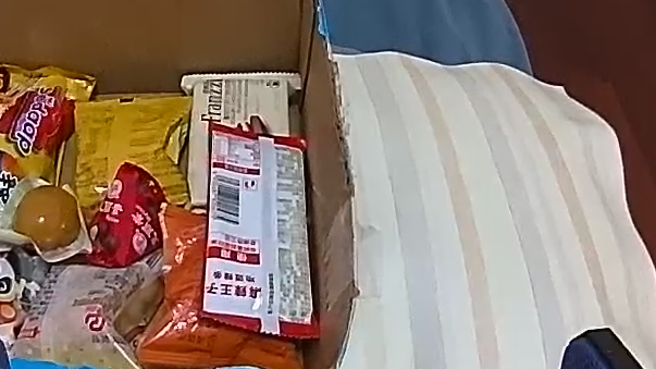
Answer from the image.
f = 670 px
Question: Which side of the small red packet at pixel (126, 219), left or right from the camera's view, is farther from the red-and-white packet at pixel (260, 234) for a hand to reach in?
Answer: left

Question: If the robot exchanged the positions of the small red packet at pixel (126, 219) and the red-and-white packet at pixel (260, 234), would the red-and-white packet at pixel (260, 234) appear on the left or right of the small red packet at pixel (126, 219)?
Answer: left

